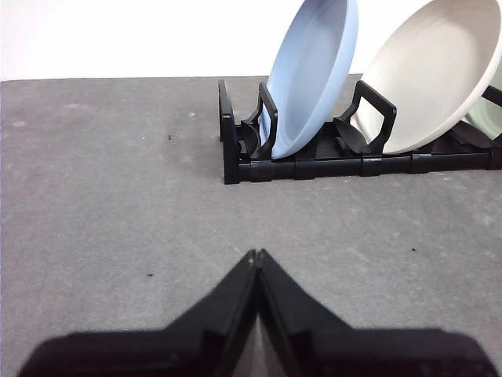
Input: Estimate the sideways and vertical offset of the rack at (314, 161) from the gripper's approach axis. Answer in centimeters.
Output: Right 6 cm, down 4 cm.
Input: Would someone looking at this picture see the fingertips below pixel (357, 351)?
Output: No.
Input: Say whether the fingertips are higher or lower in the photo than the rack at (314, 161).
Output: Lower.
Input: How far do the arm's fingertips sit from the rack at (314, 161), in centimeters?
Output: 27 cm.
